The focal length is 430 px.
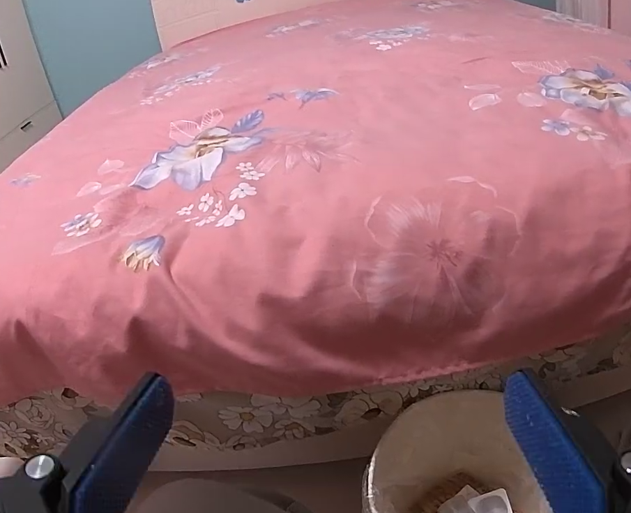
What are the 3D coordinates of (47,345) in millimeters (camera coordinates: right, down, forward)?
(-280, 91, 375)

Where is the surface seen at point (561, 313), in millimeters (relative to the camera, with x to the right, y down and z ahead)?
(229, 53, 350)

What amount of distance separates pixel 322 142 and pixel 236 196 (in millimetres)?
135

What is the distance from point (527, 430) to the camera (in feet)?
0.298

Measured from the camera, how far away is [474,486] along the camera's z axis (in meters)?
0.582

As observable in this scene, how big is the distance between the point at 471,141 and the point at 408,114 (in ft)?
0.434

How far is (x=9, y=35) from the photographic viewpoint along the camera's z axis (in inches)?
70.92

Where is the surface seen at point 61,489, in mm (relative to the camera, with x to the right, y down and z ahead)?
(-51, 46, 65)

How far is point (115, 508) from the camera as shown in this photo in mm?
73

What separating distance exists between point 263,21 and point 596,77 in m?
1.809

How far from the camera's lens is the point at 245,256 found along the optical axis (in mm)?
375

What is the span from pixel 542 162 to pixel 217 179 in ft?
1.156

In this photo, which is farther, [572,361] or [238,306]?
[572,361]

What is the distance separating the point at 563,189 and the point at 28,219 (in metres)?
0.707

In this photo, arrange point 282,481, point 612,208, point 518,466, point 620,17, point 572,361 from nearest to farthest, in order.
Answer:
1. point 612,208
2. point 572,361
3. point 518,466
4. point 282,481
5. point 620,17

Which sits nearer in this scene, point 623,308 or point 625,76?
point 623,308

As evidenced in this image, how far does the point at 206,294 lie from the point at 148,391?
273 mm

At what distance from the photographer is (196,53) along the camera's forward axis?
5.243 ft

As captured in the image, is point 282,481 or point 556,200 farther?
point 282,481

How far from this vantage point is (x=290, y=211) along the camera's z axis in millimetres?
399

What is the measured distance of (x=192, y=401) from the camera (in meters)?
0.433

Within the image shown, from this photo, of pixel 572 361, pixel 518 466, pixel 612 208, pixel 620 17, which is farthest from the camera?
pixel 620 17

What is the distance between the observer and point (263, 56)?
1.117 meters
